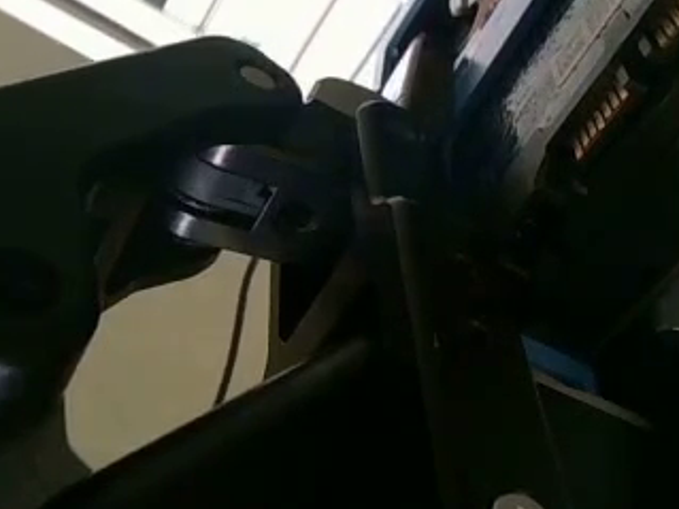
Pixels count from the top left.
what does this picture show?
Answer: it's a dim close-up of black mechanical parts next to some blue equipment, with bright light behind them.
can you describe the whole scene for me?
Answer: dark mechanical parts, including curved black pieces and a long bar, fill most of the view and are mostly in shadow. a blue piece of equipment with a worn, pale surface sits at the upper right, and a thin cable hangs in front of a beige background. bright light comes in from the top.
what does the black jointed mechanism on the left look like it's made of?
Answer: it looks like dark metal or hard plastic.
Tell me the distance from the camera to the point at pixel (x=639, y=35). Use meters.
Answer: 0.091
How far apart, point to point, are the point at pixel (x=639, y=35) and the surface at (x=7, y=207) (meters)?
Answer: 0.068
